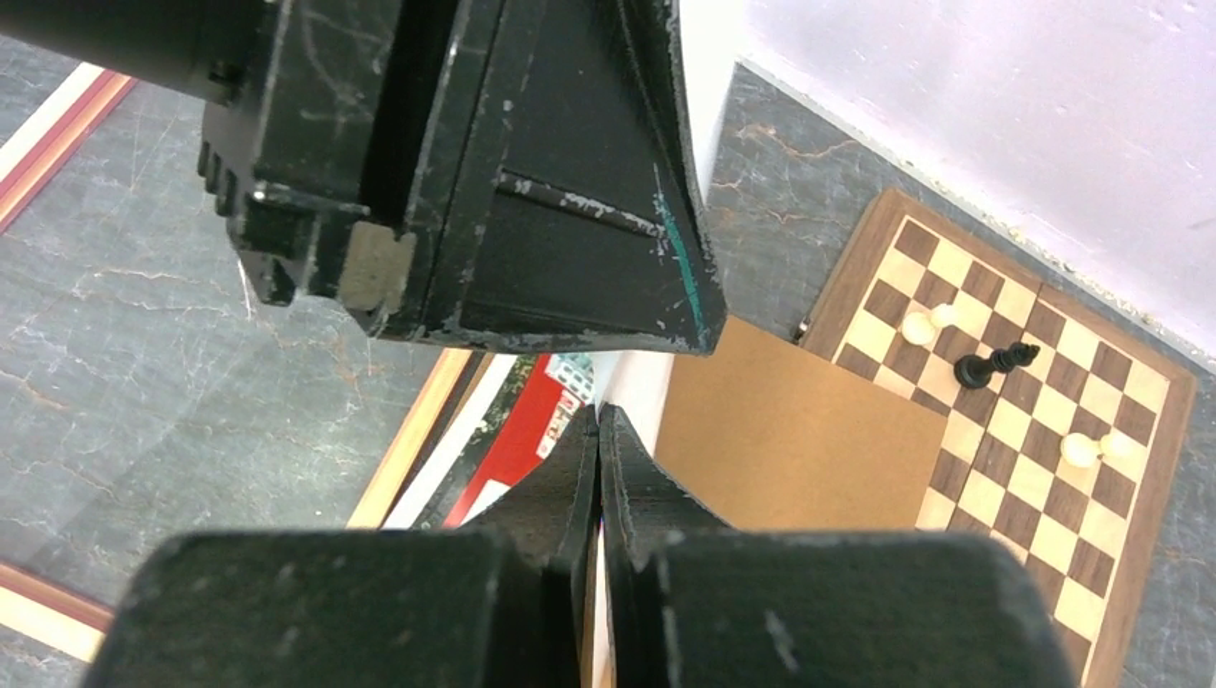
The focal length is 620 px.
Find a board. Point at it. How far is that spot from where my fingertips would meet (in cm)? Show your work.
Where the fingertips would meet: at (600, 417), depth: about 14.9 cm
Board: at (1074, 516), depth: about 43.2 cm
Ahead = object depth - fingertip depth = 43.2 - 14.9 = 28.3 cm
Right of the fingertips: about 33.2 cm
Down from the fingertips: about 10.3 cm
Total distance = sqrt(ahead^2 + right^2 + down^2) = sqrt(28.3^2 + 33.2^2 + 10.3^2) = 44.8 cm
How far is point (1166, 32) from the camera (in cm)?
37.7
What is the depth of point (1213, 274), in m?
0.479
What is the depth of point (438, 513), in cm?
38.2
